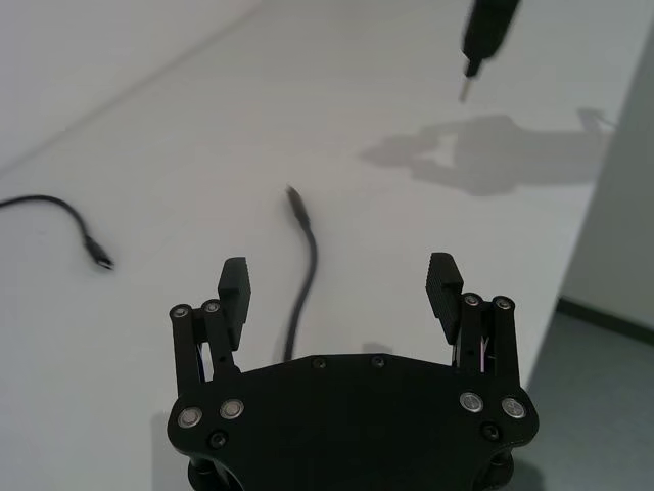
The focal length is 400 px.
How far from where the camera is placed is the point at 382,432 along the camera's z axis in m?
0.09

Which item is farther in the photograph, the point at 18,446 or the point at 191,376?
the point at 18,446

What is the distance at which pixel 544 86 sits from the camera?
340 mm

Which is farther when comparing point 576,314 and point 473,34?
point 576,314

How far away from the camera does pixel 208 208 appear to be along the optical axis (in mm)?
324

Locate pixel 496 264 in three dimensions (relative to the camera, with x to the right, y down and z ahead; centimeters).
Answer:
(9.8, 1.0, 23.0)

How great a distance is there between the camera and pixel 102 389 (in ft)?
0.77

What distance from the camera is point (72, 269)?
0.31 m

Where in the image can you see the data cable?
[314,257]

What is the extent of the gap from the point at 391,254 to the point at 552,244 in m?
0.09

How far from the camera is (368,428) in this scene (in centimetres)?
9.5

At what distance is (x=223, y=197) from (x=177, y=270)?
0.248 feet

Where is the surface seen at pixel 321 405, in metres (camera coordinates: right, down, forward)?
(-0.001, 0.040, 0.101)

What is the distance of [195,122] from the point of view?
428 mm

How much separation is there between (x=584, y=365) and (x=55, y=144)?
1088 mm

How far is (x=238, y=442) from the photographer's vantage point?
0.09 m

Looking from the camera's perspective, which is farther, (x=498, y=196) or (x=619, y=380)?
(x=619, y=380)

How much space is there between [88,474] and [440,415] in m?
0.20
